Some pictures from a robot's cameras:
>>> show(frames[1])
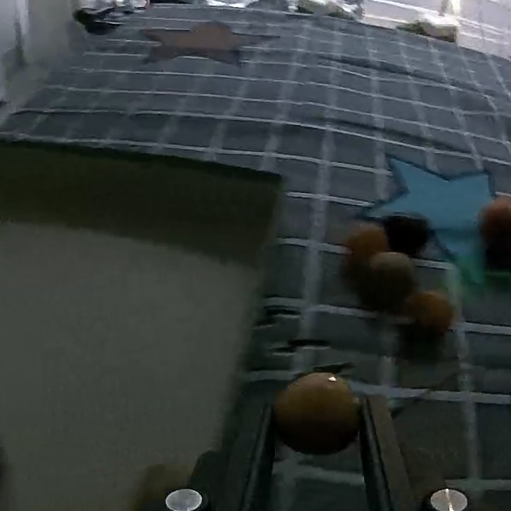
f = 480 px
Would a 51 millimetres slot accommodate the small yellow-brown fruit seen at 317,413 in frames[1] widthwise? yep
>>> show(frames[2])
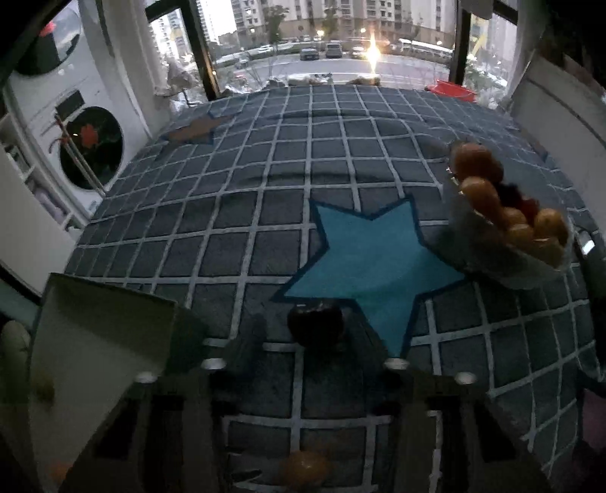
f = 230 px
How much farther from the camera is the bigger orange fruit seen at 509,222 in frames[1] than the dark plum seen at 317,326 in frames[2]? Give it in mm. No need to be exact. 148 millimetres
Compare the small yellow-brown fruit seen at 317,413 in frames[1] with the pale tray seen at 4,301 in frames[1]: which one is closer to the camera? the small yellow-brown fruit
